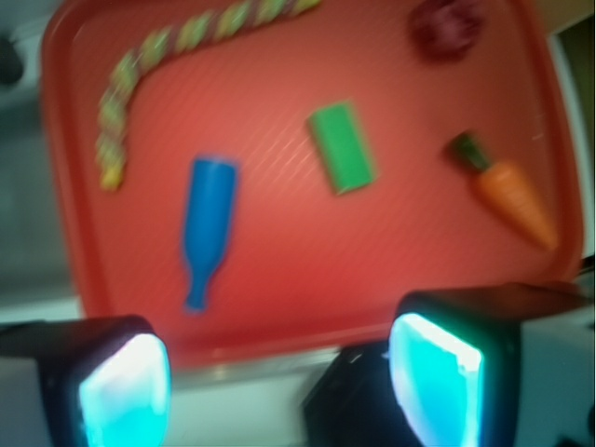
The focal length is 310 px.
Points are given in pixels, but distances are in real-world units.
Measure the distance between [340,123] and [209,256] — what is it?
129mm

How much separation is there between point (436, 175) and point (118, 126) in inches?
9.40

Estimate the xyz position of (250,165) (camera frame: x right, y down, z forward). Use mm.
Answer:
(-24, -46, 228)

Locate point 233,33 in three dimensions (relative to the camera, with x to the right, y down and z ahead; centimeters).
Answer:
(-3.7, -14.3, 21.8)

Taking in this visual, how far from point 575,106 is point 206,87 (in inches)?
12.83

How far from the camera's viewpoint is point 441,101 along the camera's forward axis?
23.1cm

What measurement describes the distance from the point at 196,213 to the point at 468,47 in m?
0.238

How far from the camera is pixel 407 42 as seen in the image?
0.228 metres

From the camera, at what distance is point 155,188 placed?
0.226 meters

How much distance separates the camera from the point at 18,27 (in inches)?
8.51

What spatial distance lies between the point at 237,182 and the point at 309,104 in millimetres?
81

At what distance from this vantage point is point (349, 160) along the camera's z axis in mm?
214

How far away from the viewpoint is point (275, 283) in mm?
234

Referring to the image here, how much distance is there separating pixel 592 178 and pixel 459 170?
153mm

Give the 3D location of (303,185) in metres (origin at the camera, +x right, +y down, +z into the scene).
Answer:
(0.015, -0.032, 0.230)

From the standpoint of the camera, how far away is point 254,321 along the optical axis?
235 mm

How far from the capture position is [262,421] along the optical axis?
9.68 inches

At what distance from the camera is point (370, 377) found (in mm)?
218
